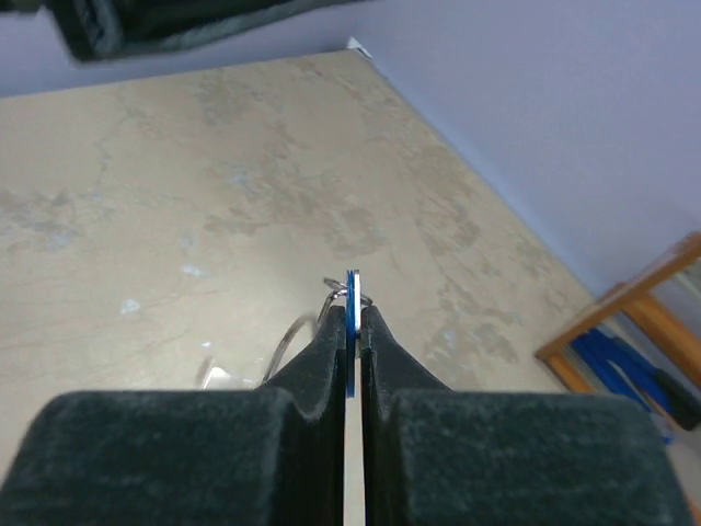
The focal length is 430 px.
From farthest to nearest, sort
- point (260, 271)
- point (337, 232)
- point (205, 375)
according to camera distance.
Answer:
point (337, 232)
point (260, 271)
point (205, 375)

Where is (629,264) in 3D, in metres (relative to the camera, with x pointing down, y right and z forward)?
(-0.006, 0.369, 0.580)

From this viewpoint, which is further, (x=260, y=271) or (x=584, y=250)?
(x=584, y=250)

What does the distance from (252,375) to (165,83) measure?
1.477 ft

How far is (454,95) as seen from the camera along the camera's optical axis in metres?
0.707

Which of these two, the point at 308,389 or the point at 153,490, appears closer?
the point at 153,490

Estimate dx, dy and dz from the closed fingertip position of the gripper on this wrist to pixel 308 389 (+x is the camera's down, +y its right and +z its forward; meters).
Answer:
(0.006, -0.008, -0.072)

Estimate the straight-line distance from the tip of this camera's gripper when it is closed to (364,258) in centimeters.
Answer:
38.2

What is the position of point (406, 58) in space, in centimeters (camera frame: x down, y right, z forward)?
(-37.1, 8.7, 75.6)

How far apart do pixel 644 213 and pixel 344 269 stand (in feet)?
1.278

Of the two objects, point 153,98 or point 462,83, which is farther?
point 462,83

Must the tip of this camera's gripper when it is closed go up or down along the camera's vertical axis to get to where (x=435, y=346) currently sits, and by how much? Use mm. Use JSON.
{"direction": "down", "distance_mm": 72}

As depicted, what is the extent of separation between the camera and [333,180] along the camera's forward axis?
1.941 feet

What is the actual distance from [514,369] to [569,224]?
0.258 meters

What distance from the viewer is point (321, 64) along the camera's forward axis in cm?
74.1

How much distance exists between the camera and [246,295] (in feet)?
1.511

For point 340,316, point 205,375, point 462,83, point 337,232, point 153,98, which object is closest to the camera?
point 340,316

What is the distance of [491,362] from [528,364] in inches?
1.96

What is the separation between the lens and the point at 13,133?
0.494 metres

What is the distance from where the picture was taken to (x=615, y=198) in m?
0.566

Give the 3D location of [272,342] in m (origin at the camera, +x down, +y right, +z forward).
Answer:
(0.075, -0.087, 0.439)

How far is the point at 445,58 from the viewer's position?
2.279 feet

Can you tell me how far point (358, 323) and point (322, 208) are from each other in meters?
0.447

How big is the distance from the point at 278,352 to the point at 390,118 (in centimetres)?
44.8

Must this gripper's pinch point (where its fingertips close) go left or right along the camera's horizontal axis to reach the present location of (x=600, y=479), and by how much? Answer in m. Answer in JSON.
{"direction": "right", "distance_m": 0.018}

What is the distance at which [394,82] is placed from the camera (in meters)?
0.787

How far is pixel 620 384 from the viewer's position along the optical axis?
497 millimetres
